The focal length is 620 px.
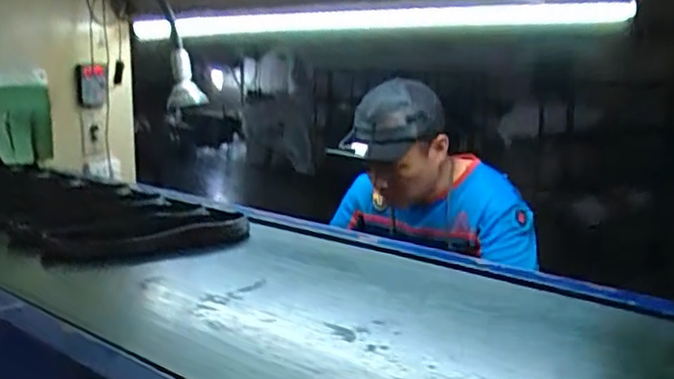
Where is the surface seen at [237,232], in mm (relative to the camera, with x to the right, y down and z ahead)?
(-144, 62, 898)

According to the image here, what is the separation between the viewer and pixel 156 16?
129.4 centimetres

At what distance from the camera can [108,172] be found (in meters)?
1.50

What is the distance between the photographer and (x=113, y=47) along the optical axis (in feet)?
4.72

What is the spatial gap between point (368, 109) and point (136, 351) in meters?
0.67

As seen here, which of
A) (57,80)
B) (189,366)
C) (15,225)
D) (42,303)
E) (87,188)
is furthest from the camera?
(57,80)

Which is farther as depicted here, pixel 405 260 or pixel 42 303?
pixel 405 260

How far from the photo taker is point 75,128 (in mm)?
1502

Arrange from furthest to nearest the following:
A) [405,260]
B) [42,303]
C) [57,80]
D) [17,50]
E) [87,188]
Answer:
[57,80], [17,50], [87,188], [405,260], [42,303]

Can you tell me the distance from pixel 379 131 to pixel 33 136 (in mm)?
800

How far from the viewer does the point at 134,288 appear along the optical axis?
0.72 m

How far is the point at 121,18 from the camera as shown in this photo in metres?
1.53

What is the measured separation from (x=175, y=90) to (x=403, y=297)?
823 millimetres

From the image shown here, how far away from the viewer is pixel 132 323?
0.62m

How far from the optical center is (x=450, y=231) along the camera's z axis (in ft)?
4.25

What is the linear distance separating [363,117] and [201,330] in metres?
0.62

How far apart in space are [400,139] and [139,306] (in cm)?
60.8

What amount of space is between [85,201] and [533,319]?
0.84m

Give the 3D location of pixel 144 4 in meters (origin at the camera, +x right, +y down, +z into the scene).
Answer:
(-0.398, -0.382, 1.293)

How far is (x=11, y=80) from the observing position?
1.33 metres

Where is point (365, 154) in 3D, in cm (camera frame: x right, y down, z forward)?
(5.2, -6.2, 112.3)

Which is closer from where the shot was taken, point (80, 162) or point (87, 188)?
point (87, 188)

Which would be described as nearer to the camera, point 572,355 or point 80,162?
point 572,355
